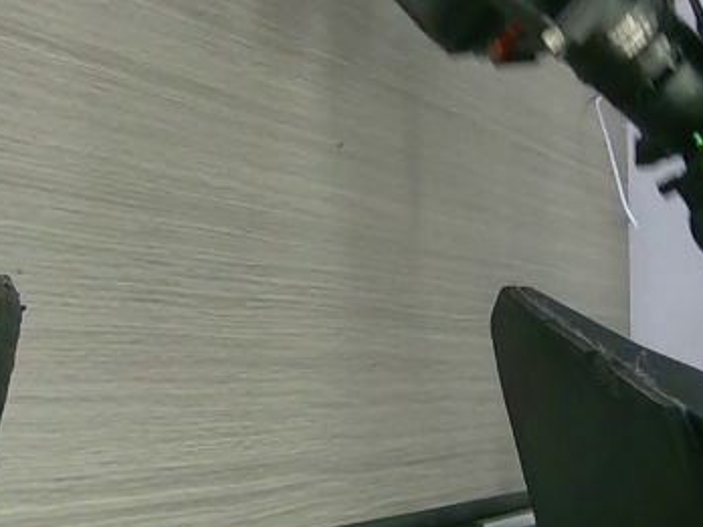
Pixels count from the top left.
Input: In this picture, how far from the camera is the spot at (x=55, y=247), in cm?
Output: 34 cm.
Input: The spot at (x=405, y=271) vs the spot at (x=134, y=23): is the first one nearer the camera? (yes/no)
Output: No.
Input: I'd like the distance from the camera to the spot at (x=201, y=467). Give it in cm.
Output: 40 cm.
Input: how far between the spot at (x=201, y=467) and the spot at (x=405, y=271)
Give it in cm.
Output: 20 cm.
